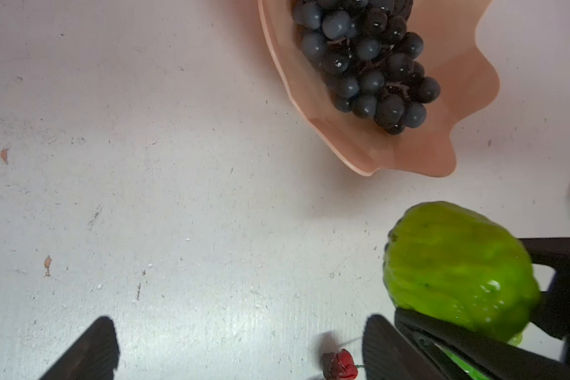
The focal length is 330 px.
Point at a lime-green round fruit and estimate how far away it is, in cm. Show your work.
Pixel: (456, 267)
Opposite edges: (446, 320), (481, 215)
Size in pixels = sqrt((481 - 446)^2 + (320 - 215)^2) = 111 px
True size ≈ 5.7 cm
Distance from the camera = focal length * true size / size in pixels = 330 * 5.7 / 111 = 16.9 cm
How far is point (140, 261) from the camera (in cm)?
21.8
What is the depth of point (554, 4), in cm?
48.9
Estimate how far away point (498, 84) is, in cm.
29.2
